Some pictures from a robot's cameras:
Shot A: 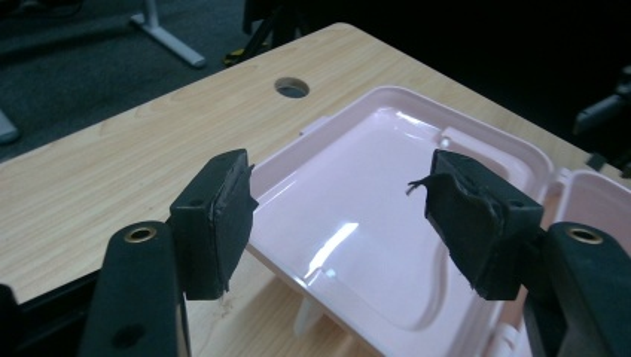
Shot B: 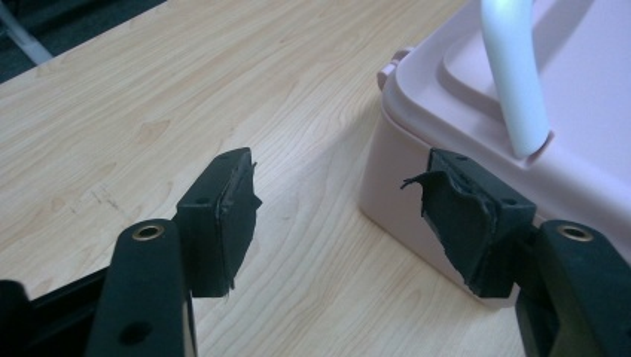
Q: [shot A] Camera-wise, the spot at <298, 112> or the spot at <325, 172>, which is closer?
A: The spot at <325, 172>
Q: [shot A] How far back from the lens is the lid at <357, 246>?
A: Roughly 0.23 m
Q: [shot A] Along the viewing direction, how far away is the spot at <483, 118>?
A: Roughly 0.50 m
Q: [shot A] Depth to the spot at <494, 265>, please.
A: Roughly 0.08 m
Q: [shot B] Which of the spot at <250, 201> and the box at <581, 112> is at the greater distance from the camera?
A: The box at <581, 112>
